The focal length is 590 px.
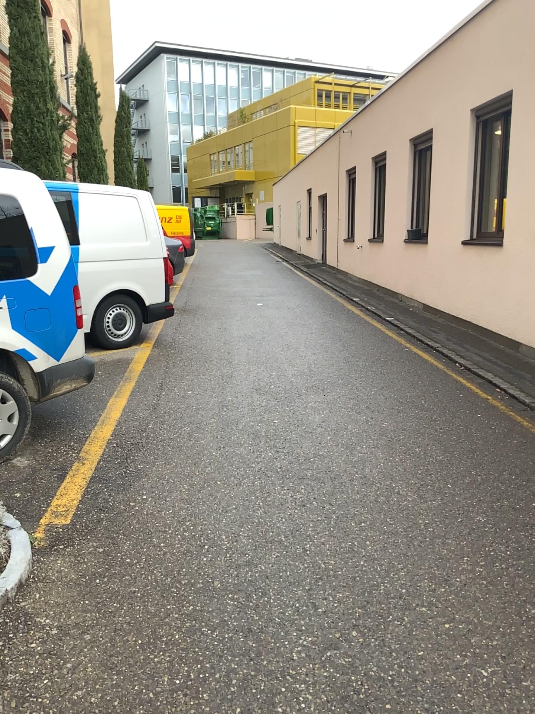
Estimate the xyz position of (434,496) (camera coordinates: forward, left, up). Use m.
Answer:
(3.38, -0.96, -0.84)

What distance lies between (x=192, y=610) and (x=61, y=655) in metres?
0.51

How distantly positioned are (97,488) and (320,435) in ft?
5.38

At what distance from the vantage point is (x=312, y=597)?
2.45 metres

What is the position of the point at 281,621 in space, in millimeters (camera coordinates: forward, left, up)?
(2303, -59, -1060)

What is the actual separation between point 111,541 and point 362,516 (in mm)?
1289

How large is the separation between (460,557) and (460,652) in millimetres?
653

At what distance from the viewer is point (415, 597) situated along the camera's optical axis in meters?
2.46

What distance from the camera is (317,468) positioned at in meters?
3.73

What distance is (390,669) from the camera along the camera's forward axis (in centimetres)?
207

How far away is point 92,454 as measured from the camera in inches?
151

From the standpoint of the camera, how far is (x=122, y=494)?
3344 millimetres

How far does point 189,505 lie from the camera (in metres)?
3.24

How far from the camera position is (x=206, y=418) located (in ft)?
14.9

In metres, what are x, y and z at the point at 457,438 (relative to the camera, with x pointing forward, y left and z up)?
(4.34, -1.40, -0.65)

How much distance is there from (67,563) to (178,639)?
73 centimetres

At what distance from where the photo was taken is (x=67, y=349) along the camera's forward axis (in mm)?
4020

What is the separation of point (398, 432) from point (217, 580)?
2.23m
